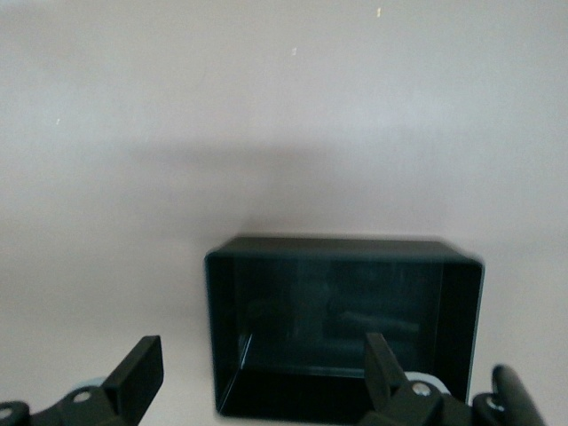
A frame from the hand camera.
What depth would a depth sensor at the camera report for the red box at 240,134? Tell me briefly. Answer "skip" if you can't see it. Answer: skip
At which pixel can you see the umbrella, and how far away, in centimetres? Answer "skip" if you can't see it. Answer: skip
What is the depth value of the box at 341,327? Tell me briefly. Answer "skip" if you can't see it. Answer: The box at 341,327 sits about 50.2 cm away.
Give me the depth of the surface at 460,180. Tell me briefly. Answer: Around 45.1 cm.
